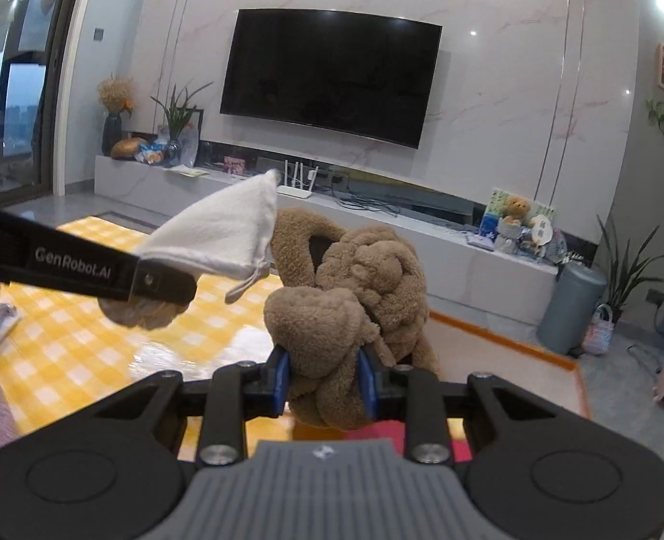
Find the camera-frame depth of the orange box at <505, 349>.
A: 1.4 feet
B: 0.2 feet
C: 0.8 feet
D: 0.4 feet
A
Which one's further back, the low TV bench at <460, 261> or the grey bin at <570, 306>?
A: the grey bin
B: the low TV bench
B
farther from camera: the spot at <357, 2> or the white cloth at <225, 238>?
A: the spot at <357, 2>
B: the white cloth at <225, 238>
A
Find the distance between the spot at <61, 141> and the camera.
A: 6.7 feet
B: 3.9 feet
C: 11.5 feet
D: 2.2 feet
A
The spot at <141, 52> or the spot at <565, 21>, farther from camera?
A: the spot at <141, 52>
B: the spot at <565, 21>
A
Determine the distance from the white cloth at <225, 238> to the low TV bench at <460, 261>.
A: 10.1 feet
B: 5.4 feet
B
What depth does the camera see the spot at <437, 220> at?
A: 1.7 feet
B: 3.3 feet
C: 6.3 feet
C
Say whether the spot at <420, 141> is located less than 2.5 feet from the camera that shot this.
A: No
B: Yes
A
